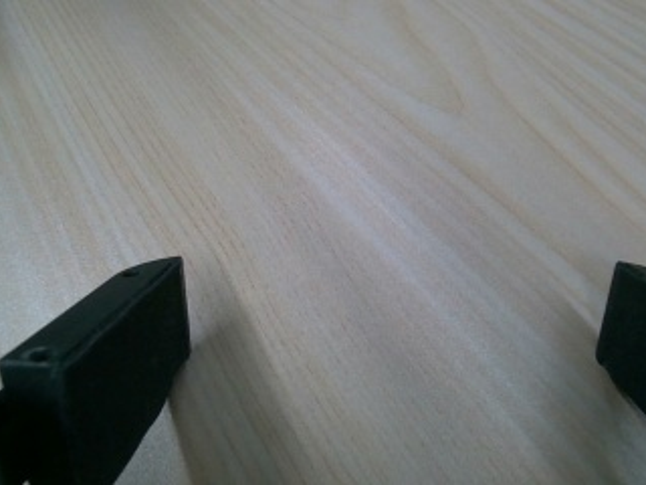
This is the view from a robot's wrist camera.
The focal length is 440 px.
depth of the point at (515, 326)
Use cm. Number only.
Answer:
9.8
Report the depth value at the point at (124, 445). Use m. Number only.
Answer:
0.069
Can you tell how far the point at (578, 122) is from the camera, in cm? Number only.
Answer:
12.4
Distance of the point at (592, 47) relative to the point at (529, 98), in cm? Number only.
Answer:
3.3
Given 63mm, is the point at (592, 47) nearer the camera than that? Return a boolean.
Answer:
False
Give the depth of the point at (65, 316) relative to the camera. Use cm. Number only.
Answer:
6.4
